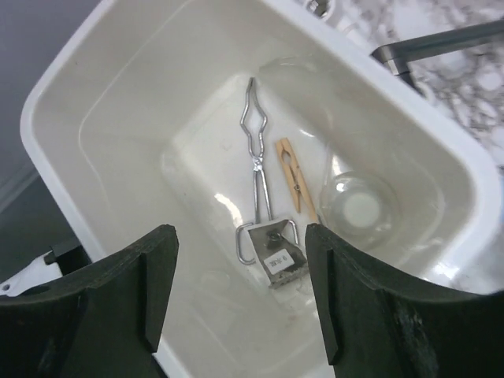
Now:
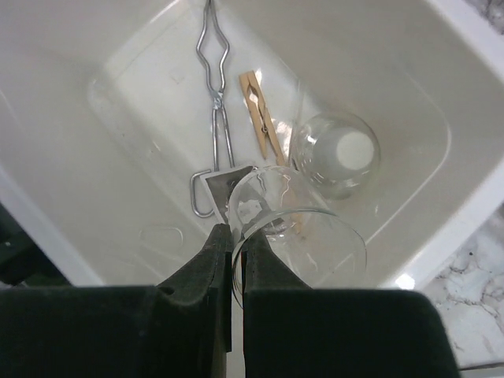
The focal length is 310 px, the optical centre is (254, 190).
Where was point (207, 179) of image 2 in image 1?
[249, 231]
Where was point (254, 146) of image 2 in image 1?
[289, 201]
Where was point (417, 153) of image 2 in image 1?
[423, 212]
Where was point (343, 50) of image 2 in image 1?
[353, 121]
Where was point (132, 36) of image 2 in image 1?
[193, 116]
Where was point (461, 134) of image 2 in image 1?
[446, 200]
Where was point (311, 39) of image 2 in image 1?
[330, 111]
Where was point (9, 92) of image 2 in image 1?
[103, 174]
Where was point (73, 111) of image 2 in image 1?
[147, 179]
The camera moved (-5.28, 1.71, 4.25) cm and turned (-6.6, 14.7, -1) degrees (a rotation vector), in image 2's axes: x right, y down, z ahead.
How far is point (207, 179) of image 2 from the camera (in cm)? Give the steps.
Match in image 1: (249, 231)
Lens distortion: small
With the camera's turn undone = (249, 231) rotated by (6.6, -14.7, 1) degrees = (167, 195)
Disparity in x = 167 - 207 = -40 px
Pixels from centre = 167 - 254 = -87 px
Depth = (focal length * move right - pixels from centre * move ahead) / disparity = (310 * (-5.28) - (-87) * 4.25) / (-40) = (-1636.8 - (-369.75)) / (-40) = -1267.05 / (-40) = 31.7 cm
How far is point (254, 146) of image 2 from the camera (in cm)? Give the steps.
Match in image 1: (289, 201)
Lens distortion: small
With the camera's turn undone = (289, 201) rotated by (6.6, -14.7, 1) degrees = (209, 165)
Disparity in x = 209 - 254 = -45 px
Pixels from centre = 209 - 254 = -45 px
Depth = (focal length * move right - pixels from centre * move ahead) / disparity = (310 * (-5.28) - (-45) * 4.25) / (-45) = (-1636.8 - (-191.25)) / (-45) = -1445.55 / (-45) = 32.1 cm
